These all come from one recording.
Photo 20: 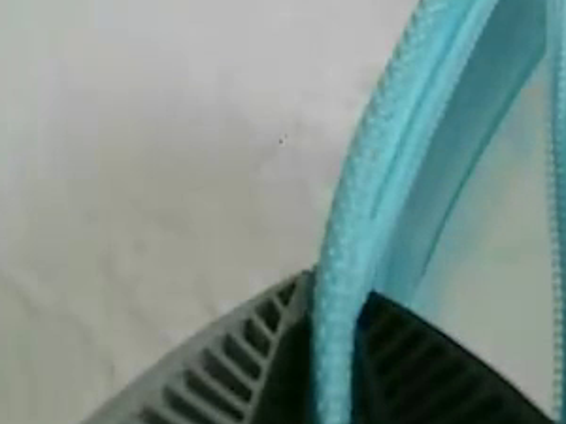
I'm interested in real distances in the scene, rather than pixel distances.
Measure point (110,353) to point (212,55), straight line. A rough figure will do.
126 millimetres

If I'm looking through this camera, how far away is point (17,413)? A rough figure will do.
333 millimetres

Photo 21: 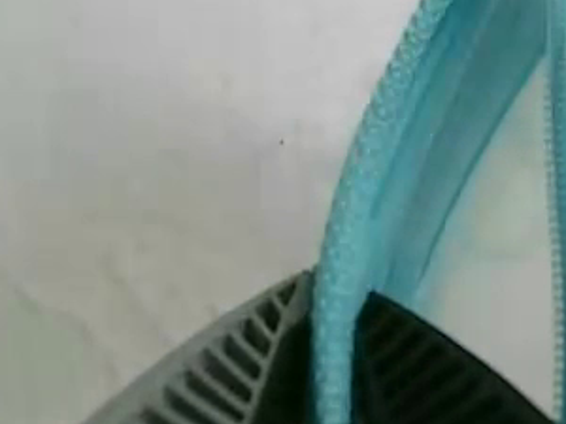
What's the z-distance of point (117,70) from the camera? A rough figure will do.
368 millimetres

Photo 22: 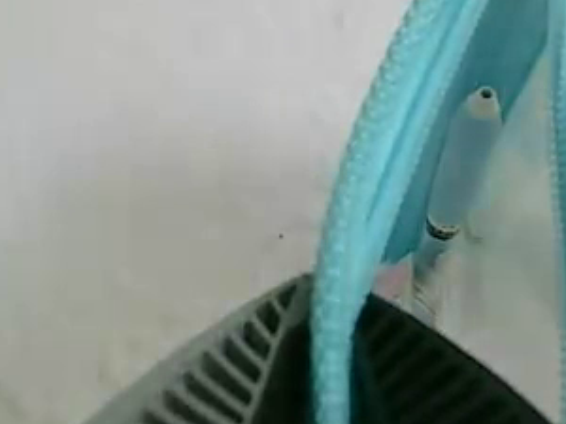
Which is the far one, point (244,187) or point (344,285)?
point (244,187)

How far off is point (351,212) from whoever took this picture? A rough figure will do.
121 millimetres

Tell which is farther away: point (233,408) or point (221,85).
point (221,85)

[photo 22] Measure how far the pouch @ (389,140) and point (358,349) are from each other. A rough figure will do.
30 millimetres

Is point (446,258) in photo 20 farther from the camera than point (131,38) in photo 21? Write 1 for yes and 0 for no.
0

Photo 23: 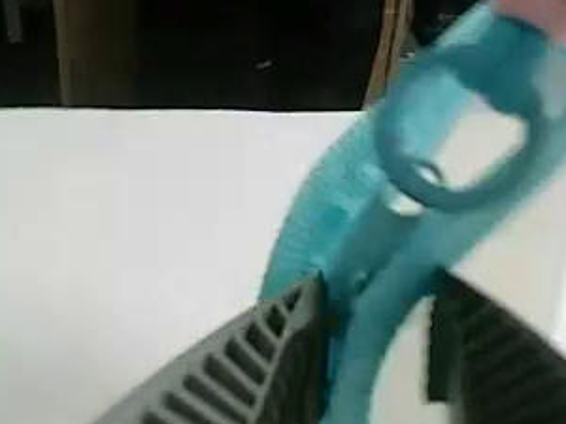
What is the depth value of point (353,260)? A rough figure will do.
144 millimetres

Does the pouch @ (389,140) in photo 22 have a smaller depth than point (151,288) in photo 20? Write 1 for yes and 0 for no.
1

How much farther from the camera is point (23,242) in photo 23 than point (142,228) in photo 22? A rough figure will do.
79 millimetres

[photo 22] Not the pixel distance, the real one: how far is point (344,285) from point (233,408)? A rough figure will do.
24 millimetres

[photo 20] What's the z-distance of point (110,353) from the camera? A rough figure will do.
333 millimetres

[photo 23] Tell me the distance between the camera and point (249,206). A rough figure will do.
458 millimetres

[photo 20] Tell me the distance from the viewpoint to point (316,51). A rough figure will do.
354 millimetres

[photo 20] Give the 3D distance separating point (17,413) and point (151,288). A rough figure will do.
63 millimetres

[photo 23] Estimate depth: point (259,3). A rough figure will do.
1057 millimetres

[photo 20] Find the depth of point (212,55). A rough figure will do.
362 millimetres

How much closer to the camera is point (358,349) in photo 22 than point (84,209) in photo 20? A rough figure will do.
234 millimetres

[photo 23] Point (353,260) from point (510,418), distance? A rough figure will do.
47 millimetres

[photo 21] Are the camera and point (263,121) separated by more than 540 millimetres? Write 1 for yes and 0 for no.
0

